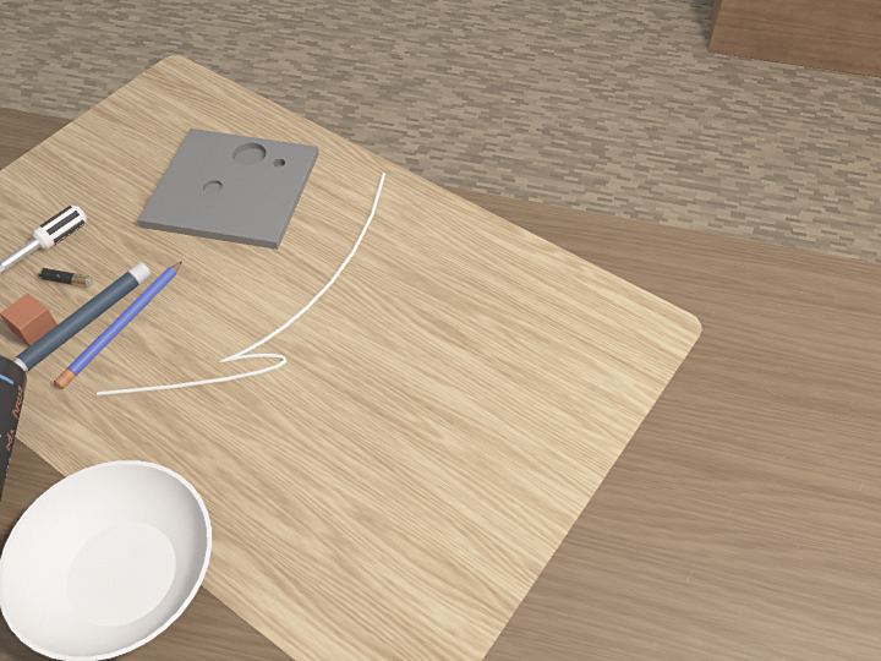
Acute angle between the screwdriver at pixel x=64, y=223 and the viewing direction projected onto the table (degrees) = 40
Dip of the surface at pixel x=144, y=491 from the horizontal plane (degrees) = 49
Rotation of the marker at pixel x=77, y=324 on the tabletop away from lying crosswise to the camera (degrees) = 52
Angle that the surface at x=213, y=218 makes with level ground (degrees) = 0
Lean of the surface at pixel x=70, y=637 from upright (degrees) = 45
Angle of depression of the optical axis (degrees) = 54
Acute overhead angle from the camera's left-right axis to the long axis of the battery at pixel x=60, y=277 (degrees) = 12
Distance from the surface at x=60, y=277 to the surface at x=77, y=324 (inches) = 2
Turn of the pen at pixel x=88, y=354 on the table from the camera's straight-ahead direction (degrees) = 31
